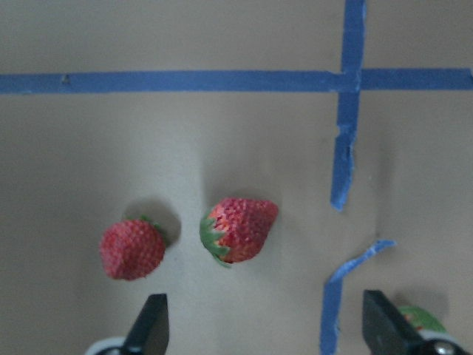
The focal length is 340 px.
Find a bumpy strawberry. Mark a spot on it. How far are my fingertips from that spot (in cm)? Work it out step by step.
Where the fingertips would meet: pixel (263, 302), depth ~ 16.0 cm
Bumpy strawberry: pixel (235, 228), depth ~ 15.5 cm
Ahead = object depth - fingertip depth = 15.5 - 16.0 = -0.5 cm
Right of the fingertips ~ -1.3 cm
Down from the fingertips ~ -3.5 cm
Total distance = sqrt(ahead**2 + right**2 + down**2) = sqrt((-0.5)**2 + (-1.3)**2 + (-3.5)**2) = 3.8 cm
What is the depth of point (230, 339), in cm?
19.4
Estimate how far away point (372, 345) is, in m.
0.137
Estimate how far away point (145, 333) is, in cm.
11.6
